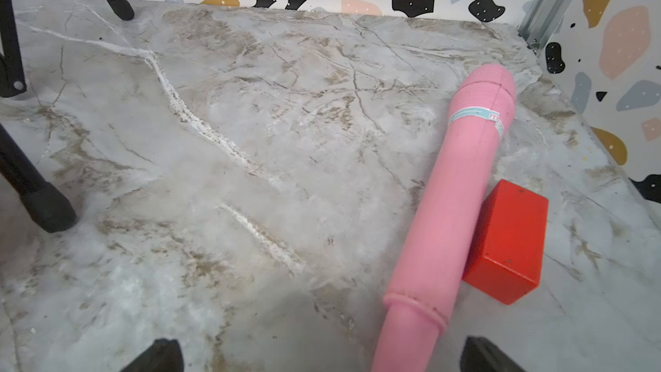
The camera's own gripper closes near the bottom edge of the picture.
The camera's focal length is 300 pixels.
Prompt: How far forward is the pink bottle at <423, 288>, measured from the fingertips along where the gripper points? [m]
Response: 0.042

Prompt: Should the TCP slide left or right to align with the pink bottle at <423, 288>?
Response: right

